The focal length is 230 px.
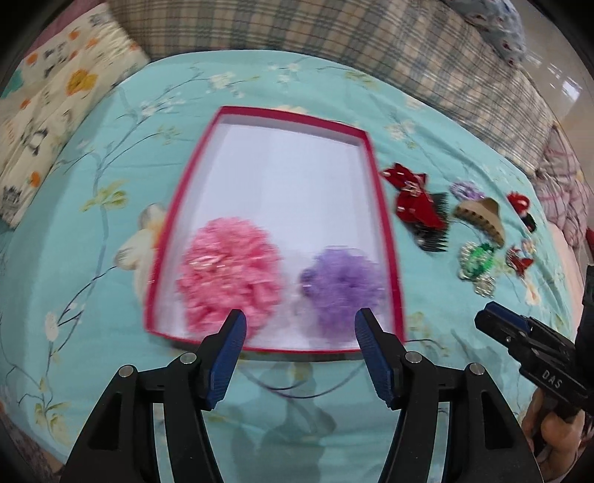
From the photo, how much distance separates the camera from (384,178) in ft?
0.902

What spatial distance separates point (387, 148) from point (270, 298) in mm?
275

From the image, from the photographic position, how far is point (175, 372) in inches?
2.49

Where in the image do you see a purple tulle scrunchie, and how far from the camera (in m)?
(343,290), 0.191 m

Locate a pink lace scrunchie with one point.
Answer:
(230, 271)

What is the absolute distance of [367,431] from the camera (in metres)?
0.147

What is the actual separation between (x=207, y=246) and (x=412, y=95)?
569 mm

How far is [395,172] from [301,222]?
154 millimetres

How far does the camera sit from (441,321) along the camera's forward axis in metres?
0.196

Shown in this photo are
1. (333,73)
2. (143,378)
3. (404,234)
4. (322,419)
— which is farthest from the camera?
(333,73)

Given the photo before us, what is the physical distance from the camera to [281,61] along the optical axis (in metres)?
0.334

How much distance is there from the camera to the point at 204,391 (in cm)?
6.1

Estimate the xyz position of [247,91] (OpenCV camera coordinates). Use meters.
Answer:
(-0.087, -0.270, 0.309)

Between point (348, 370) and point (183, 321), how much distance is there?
0.147 meters

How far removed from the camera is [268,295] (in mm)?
171

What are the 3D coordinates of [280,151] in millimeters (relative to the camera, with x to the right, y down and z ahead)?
(-25, -132, 278)

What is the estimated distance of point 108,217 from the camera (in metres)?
0.189

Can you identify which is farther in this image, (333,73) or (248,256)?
(333,73)

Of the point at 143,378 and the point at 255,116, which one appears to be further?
the point at 255,116

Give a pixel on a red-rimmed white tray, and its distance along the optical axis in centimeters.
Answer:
(375, 175), 27.2 centimeters
